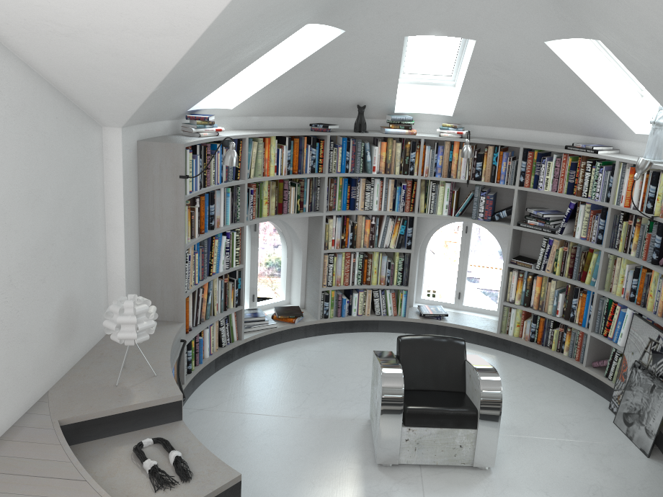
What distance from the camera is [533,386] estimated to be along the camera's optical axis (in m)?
5.70

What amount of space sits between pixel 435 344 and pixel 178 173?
2.28 meters

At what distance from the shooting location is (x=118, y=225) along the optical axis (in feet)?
14.6

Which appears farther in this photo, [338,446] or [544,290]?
[544,290]

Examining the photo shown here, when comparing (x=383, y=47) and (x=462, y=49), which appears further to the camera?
(x=462, y=49)

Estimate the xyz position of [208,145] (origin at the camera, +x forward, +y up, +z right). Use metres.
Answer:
(5.02, 0.81, -0.97)

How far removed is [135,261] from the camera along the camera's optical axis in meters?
4.72

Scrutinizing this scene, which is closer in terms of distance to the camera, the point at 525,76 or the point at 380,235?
the point at 525,76

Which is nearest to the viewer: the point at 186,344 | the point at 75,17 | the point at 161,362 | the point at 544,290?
the point at 75,17

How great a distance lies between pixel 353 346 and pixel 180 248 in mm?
2266

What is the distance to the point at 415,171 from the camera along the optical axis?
627 centimetres

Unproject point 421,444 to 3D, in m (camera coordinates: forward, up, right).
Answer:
(4.38, -1.33, 0.61)

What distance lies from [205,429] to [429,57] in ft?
51.7

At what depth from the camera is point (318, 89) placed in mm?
5690

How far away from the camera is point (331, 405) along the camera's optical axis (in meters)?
5.20

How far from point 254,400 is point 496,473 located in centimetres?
194

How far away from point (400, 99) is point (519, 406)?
3058 millimetres

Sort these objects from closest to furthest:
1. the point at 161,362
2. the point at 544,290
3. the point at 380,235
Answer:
the point at 161,362 → the point at 544,290 → the point at 380,235

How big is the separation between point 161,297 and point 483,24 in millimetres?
3223

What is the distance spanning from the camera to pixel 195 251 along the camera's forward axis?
5.06 m

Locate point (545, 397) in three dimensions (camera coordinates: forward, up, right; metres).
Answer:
(5.52, -1.28, 1.84)

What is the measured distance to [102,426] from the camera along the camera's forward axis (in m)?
3.66

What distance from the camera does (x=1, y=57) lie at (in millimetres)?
3055
